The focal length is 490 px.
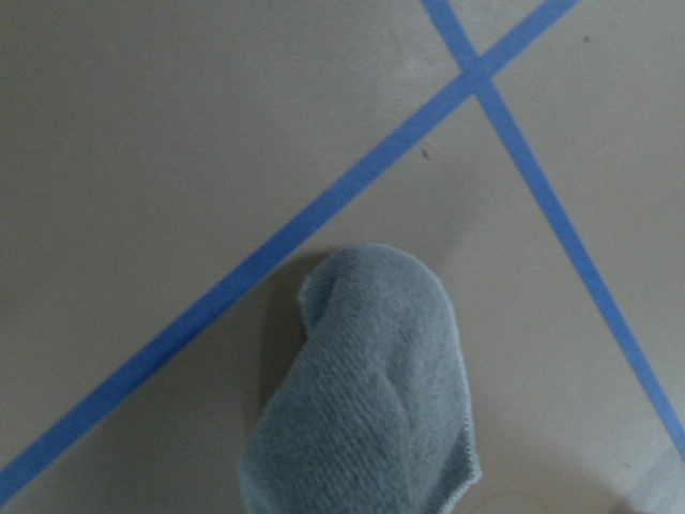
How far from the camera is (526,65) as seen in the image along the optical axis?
0.702 ft

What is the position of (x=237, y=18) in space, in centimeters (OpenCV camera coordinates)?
(-3.7, -8.2, 17.1)

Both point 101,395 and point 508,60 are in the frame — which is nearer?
point 101,395

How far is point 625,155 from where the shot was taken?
0.243 meters

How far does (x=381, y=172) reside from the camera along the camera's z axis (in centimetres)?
20.0

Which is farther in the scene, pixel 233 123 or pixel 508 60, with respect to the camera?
pixel 508 60

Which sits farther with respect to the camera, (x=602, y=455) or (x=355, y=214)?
(x=602, y=455)

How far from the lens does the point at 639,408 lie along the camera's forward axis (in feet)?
0.932

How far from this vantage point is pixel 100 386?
0.179 meters

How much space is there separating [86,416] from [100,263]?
0.057 m

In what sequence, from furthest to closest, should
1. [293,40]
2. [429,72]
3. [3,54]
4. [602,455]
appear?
[602,455]
[429,72]
[293,40]
[3,54]

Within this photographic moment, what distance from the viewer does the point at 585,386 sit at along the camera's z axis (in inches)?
10.44

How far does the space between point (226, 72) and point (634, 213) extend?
21.0cm

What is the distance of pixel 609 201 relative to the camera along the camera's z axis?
24.6cm

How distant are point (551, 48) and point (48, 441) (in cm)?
25.5

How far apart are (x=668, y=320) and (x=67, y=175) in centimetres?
30.3

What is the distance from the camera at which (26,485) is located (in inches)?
6.98

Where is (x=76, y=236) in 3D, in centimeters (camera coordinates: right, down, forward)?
(-9.0, -0.7, 16.7)

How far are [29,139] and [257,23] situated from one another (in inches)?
3.32

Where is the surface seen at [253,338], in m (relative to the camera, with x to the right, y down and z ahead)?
(-0.036, 0.033, 0.196)

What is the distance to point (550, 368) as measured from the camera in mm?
254

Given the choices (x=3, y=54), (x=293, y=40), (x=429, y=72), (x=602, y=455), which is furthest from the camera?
(x=602, y=455)

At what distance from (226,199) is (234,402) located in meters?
0.081
